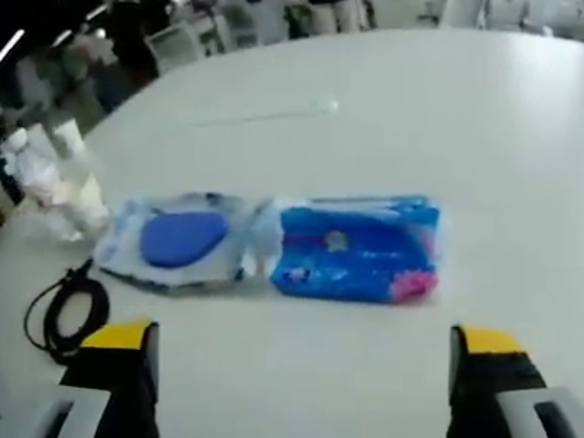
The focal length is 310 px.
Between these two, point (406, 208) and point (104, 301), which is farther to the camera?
point (104, 301)

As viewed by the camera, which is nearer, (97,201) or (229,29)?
(97,201)

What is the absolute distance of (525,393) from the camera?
0.175 feet

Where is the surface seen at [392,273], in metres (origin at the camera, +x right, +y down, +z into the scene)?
(0.074, 0.042, 0.218)

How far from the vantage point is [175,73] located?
1017 millimetres

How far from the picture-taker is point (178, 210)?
34.1 centimetres

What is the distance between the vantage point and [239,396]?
7.28 inches

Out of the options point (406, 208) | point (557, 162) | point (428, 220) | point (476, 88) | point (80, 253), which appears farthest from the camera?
point (476, 88)

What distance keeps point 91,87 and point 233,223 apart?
4169mm

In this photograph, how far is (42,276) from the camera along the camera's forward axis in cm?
32.3

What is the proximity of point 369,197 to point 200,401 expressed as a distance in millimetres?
237

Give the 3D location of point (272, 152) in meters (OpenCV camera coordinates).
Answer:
(-0.026, -0.088, 0.399)

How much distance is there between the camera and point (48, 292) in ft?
0.977

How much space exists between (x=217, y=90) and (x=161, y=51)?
2357 millimetres

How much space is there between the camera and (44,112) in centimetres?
348.7

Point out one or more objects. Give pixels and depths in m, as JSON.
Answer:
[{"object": "pouch", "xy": [182, 239], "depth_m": 0.297}, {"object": "blue packet", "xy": [357, 246], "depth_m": 0.244}, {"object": "coil", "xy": [71, 311], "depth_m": 0.268}]

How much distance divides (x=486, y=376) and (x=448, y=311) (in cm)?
14.0

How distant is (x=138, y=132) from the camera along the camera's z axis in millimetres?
616
